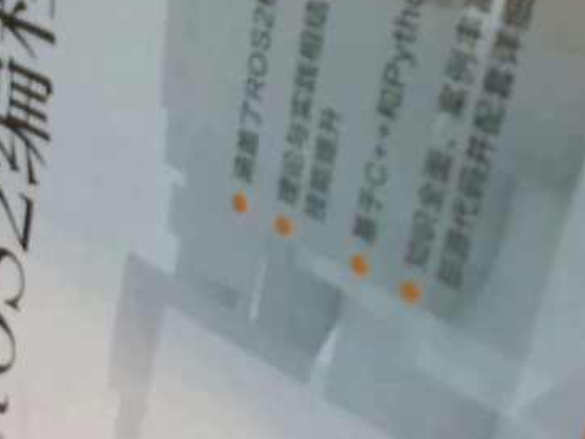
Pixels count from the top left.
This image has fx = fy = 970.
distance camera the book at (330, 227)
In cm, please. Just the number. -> 12.7
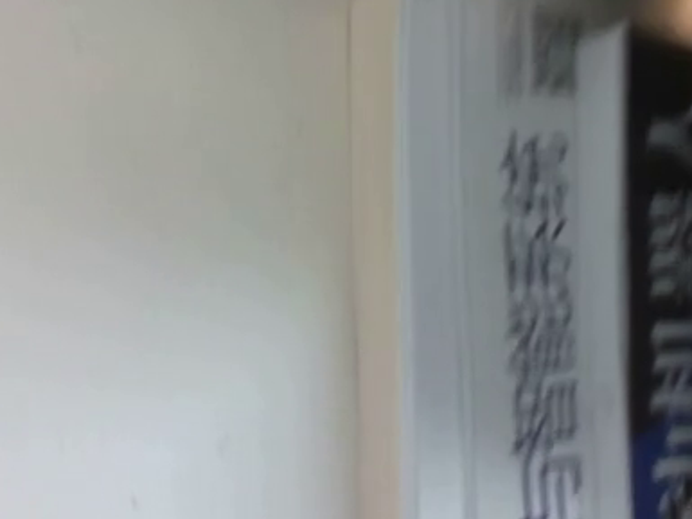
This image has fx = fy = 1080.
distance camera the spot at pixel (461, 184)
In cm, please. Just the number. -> 27.8
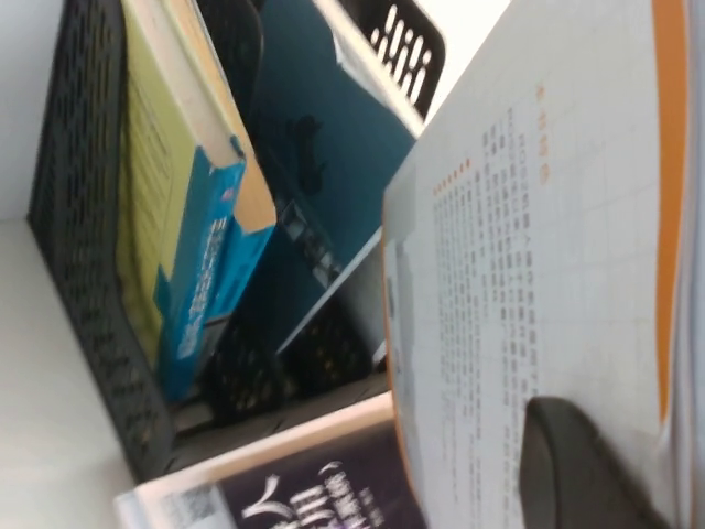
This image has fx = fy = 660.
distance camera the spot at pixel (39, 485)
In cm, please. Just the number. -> 46.1
